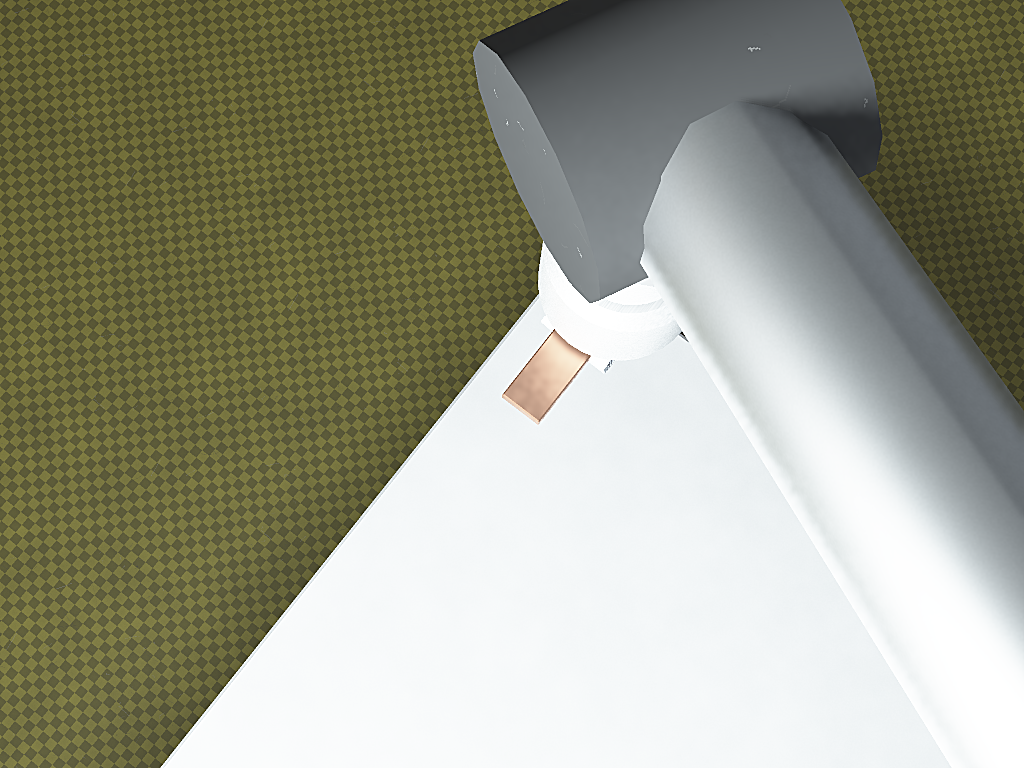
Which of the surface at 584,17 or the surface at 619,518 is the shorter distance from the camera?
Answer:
The surface at 584,17
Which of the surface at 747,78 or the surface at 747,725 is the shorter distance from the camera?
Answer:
The surface at 747,78
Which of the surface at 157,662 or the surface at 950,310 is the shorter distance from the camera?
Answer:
The surface at 950,310
